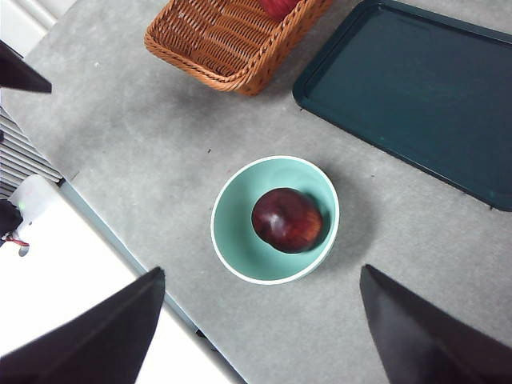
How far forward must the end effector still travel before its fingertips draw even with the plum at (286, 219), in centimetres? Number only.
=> 17.7
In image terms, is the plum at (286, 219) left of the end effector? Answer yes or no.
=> no
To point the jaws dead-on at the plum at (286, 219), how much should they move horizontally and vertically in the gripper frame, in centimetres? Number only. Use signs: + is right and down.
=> (2.1, 6.4)
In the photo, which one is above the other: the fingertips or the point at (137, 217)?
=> the point at (137, 217)
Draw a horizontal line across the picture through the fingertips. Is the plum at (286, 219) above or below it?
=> above
